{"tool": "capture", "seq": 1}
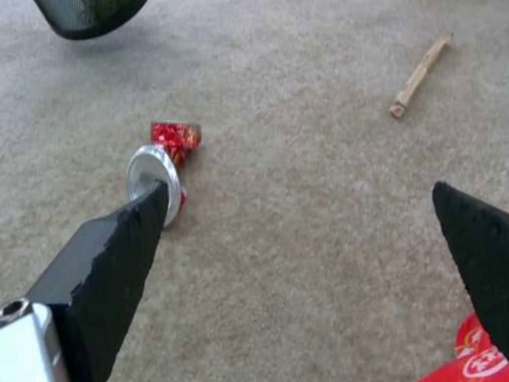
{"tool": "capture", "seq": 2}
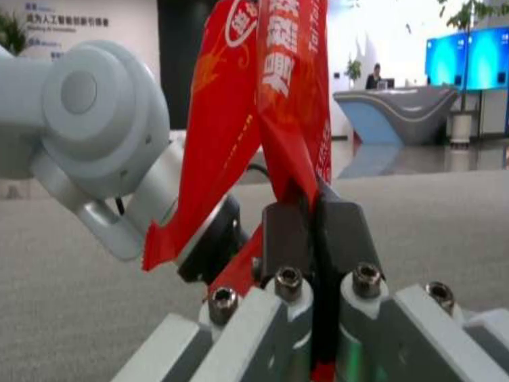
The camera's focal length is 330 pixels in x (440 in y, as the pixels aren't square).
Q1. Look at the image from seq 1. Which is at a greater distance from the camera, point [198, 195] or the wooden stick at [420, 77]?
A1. the wooden stick at [420, 77]

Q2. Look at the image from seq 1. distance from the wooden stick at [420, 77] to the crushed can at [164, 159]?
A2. 0.380 m

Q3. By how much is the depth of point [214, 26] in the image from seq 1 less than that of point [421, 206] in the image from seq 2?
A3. 1.468 m

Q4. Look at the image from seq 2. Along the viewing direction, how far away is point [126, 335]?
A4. 0.959 m

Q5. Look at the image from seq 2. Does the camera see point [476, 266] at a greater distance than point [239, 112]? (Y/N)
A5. Y

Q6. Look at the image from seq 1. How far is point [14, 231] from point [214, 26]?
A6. 0.440 m

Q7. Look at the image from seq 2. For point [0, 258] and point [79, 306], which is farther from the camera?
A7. point [0, 258]

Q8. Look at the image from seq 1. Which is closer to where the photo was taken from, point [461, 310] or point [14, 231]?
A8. point [461, 310]

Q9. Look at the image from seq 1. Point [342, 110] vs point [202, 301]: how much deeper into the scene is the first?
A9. 0.172 m

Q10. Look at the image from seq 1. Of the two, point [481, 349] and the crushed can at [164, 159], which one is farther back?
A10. the crushed can at [164, 159]

